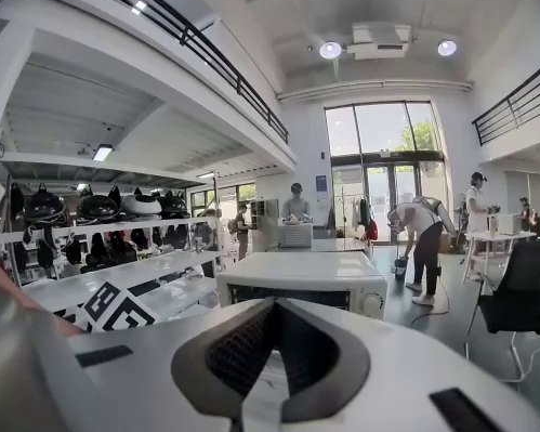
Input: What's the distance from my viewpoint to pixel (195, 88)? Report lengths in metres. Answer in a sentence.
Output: From the look of it, pixel (195, 88) is 1.43 metres from the camera.
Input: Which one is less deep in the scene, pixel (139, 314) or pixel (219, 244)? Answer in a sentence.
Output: In this photo, of pixel (139, 314) and pixel (219, 244), the one closer to the camera is pixel (139, 314).
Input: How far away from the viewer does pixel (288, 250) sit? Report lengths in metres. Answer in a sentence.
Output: Along the camera's viewing axis, pixel (288, 250) is 1.84 metres out.
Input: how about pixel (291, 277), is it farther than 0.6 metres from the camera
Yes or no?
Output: no
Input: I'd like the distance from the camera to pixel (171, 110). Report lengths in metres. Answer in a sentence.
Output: From the viewpoint of this photo, pixel (171, 110) is 1.89 metres away.
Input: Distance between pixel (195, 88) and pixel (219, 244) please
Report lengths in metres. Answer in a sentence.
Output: The 3D distance between pixel (195, 88) and pixel (219, 244) comes to 1.81 metres.
